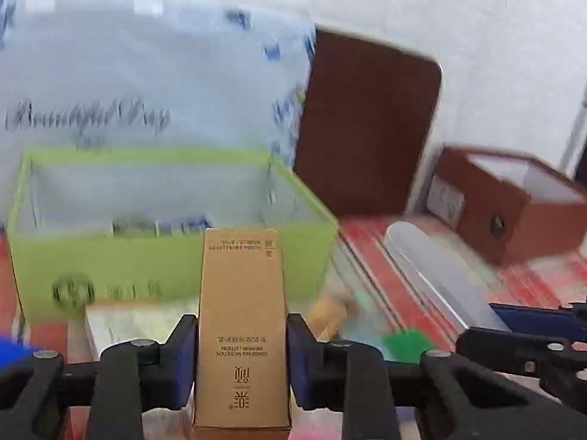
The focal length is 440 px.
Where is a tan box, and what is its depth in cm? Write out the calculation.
Location: (243, 365)
Opposite edges: (198, 328), (284, 328)
Size in pixels = 284 − 198 = 86 px
Real size ≈ 2.7 cm
Distance from the camera = focal length × real size ÷ size in pixels = 440 × 2.7 ÷ 86 = 13.8 cm
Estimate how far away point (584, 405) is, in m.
0.108
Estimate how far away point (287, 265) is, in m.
0.391
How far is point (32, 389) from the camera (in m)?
0.077
